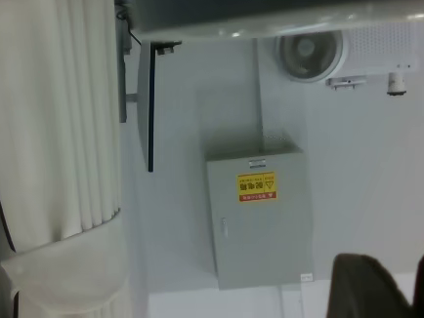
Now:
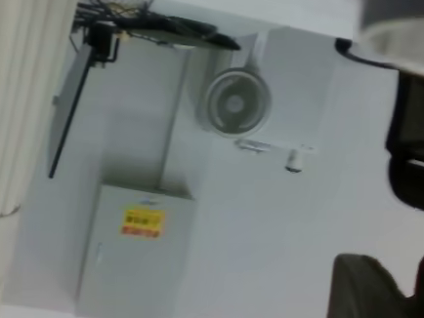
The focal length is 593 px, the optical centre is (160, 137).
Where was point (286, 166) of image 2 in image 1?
[388, 91]
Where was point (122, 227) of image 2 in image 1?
[239, 197]
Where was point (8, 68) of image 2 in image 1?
[66, 87]
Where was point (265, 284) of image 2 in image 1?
[400, 215]
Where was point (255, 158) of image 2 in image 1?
[353, 92]
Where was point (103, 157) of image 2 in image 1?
[200, 135]
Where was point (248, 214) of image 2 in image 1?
[362, 149]
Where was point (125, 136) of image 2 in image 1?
[215, 109]
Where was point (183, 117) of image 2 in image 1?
[266, 73]
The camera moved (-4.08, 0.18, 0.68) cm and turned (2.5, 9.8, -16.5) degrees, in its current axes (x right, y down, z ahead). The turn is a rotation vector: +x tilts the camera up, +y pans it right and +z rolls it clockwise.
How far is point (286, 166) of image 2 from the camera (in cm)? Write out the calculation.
In image 1: (388, 91)
Lens distortion: small
Corrected for the turn = (388, 91) rotated by (-2.5, -9.8, 16.5) degrees = (279, 168)
Parallax in x = 279 - 286 = -7 px, too small to triangulate
Depth by eye ≈ 298.5 cm
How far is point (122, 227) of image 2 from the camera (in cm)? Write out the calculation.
In image 1: (239, 197)
Lens distortion: small
Corrected for the turn = (239, 197) rotated by (-2.5, -9.8, 16.5) degrees = (115, 228)
Parallax in x = 115 - 122 = -7 px, too small to triangulate
Depth by eye ≈ 300.5 cm
